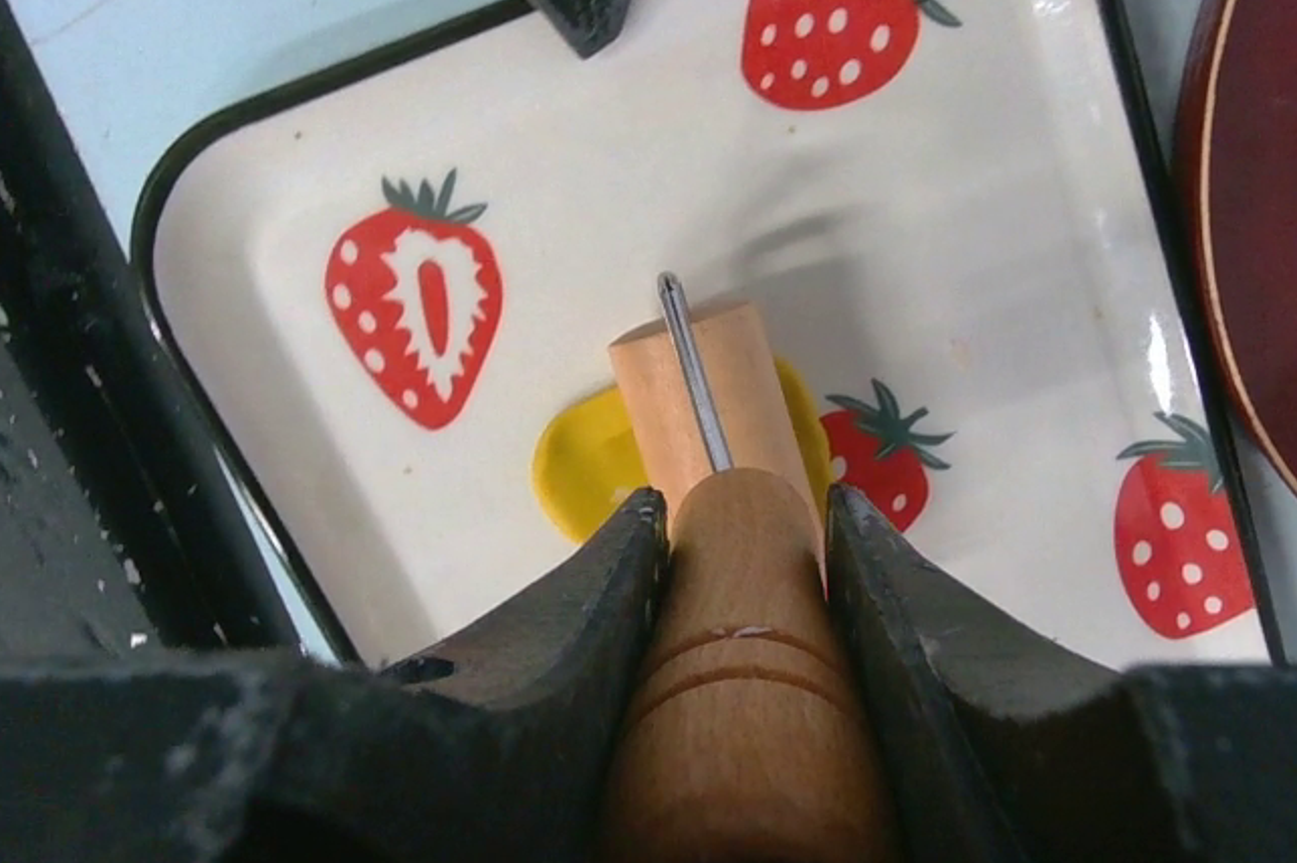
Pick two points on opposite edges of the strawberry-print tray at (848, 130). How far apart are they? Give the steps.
Real size ~ 28.1 cm
Edges: (148, 291), (1172, 291)
Size in pixels = 1172 - 148 = 1024 px
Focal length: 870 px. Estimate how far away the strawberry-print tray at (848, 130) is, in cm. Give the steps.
Depth = focal length * real size / size in pixels = 870 * 28.1 / 1024 = 23.9 cm
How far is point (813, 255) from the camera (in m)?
0.248
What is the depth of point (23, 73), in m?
0.219
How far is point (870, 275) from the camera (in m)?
0.252
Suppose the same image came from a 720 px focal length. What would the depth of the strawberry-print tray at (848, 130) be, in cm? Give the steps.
Depth = focal length * real size / size in pixels = 720 * 28.1 / 1024 = 19.8 cm
